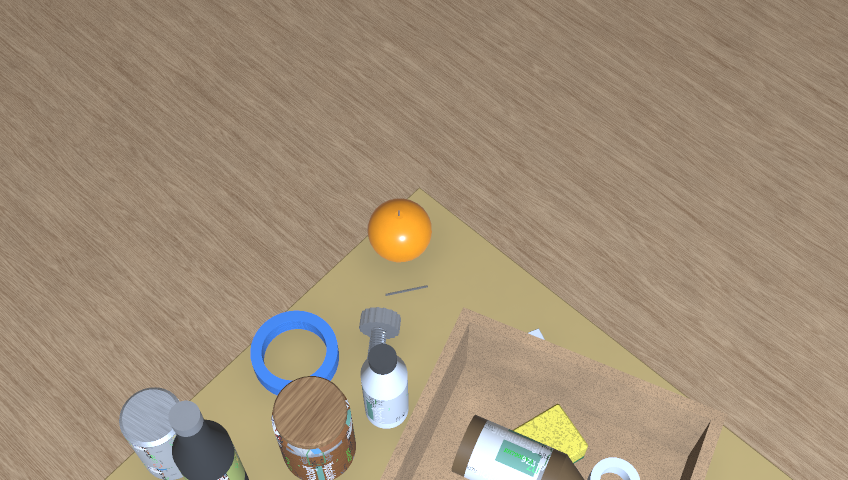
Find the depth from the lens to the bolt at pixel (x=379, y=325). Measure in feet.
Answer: 4.3 feet
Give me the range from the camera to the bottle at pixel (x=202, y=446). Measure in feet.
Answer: 3.6 feet
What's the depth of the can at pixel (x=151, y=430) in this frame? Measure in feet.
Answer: 3.8 feet
